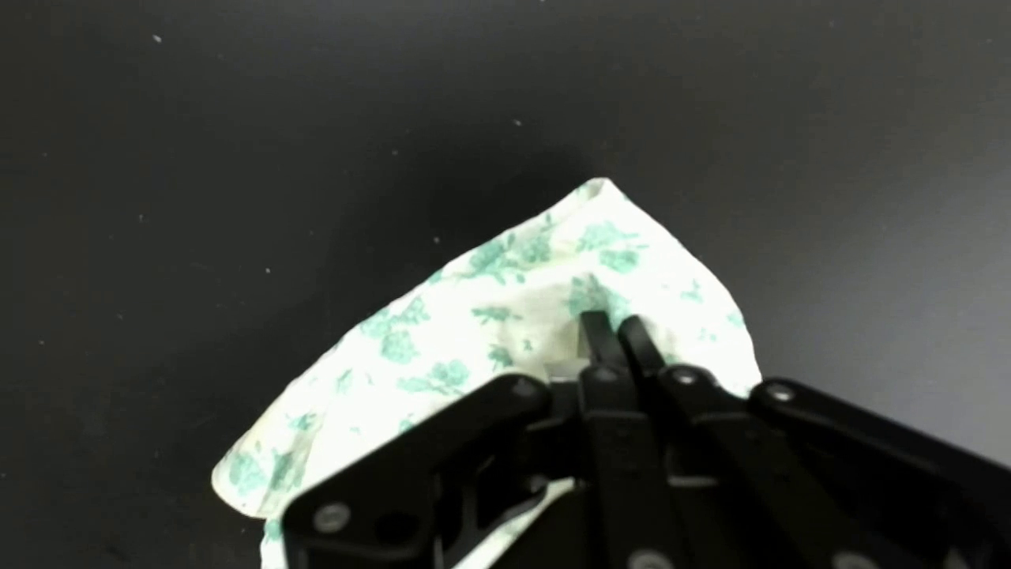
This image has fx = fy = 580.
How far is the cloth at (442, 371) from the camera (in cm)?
19.6
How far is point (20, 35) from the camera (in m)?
0.157
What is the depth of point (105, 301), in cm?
19.2
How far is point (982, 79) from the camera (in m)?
0.184
